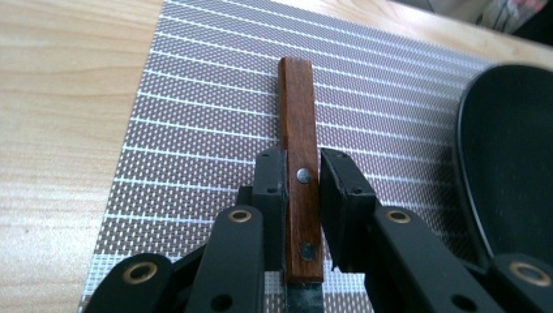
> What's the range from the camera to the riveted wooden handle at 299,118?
Approximately 10.9 centimeters
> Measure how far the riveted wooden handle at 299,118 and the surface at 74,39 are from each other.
Approximately 10.4 centimeters
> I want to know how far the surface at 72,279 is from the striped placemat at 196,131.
Approximately 6.5 centimeters
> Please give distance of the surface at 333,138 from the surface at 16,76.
Approximately 13.3 centimeters
